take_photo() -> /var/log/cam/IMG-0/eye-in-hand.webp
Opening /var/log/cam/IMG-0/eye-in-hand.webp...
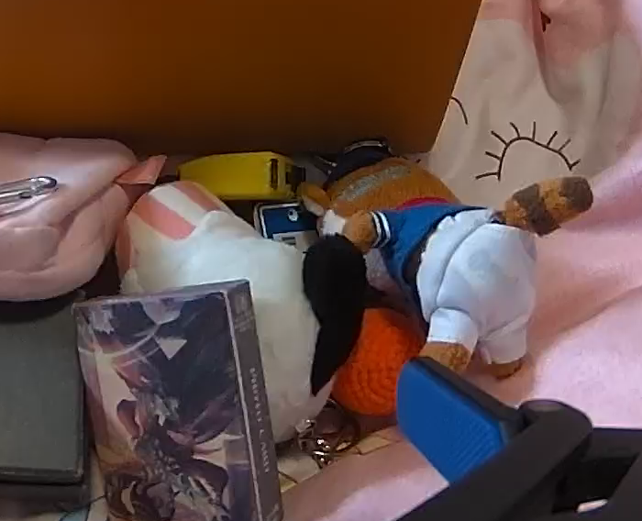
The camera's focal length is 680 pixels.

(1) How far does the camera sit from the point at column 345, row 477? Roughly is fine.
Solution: 9 inches
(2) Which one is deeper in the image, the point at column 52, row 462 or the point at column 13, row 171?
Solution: the point at column 13, row 171
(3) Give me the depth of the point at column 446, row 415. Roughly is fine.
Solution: 5 inches
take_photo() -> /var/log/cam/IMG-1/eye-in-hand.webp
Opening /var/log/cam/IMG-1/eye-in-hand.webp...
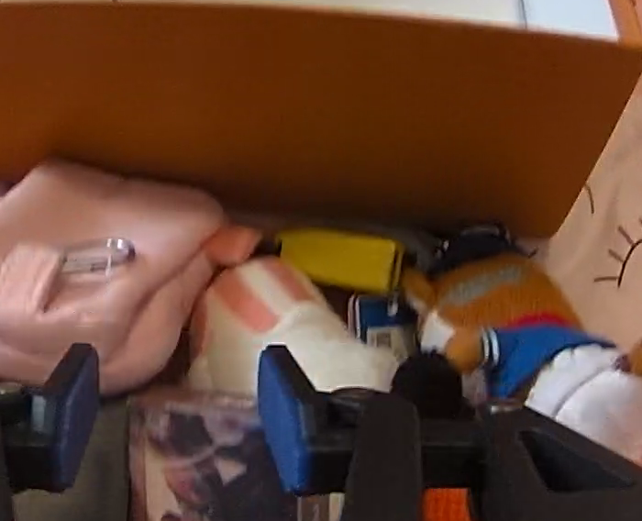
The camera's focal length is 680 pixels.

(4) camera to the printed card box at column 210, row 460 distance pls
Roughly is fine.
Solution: 7 inches
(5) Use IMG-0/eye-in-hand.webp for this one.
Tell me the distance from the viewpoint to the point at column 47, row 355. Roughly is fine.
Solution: 9 inches
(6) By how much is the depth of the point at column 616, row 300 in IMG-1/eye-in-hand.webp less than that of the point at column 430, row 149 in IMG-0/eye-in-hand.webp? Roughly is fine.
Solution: 2 inches
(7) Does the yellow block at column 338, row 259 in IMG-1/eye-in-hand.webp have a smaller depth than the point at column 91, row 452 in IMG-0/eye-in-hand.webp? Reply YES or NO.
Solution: NO
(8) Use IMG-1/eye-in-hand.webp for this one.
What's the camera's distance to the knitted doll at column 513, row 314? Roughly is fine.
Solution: 9 inches
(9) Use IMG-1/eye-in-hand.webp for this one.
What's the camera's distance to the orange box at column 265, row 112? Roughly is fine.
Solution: 9 inches
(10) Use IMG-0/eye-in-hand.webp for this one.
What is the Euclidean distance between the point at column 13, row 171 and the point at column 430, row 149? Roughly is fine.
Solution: 8 inches
